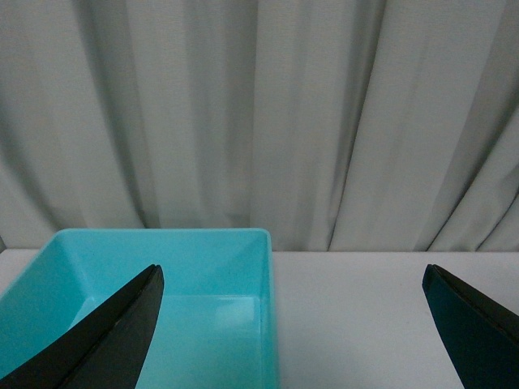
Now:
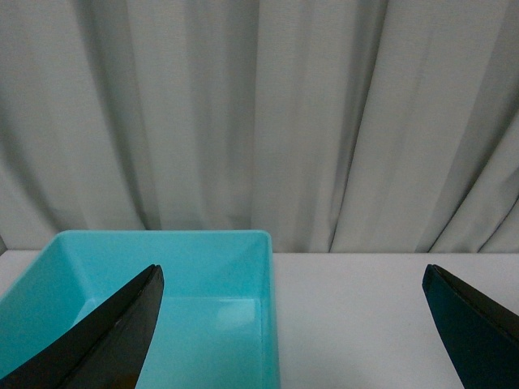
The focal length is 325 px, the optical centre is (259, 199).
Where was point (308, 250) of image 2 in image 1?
[307, 248]
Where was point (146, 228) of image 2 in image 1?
[145, 226]
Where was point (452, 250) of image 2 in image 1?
[451, 248]
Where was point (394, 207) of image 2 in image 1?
[393, 206]
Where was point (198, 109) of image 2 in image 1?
[197, 107]
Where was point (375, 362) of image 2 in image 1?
[373, 360]
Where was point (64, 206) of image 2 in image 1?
[63, 205]
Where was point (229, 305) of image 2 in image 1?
[229, 304]
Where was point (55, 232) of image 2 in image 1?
[54, 230]
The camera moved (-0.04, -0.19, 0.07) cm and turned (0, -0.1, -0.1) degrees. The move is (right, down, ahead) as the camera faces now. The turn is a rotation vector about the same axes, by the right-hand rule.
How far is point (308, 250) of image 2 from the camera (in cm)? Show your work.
Same point in image 1: (307, 248)
Lens distortion: small
Corrected for the turn = (307, 248) rotated by (0, 0.1, 0.1) degrees = (307, 248)
Parallax in y = 248 − 250 = -2 px, too small to triangulate
Depth by eye ≈ 50.2 cm
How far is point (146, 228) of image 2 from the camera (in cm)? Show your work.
Same point in image 1: (145, 226)
Lens distortion: small
Corrected for the turn = (145, 226) rotated by (0, 0.1, 0.1) degrees = (146, 226)
Parallax in y = 226 − 228 = -2 px, too small to triangulate
Depth by eye ≈ 47.8 cm
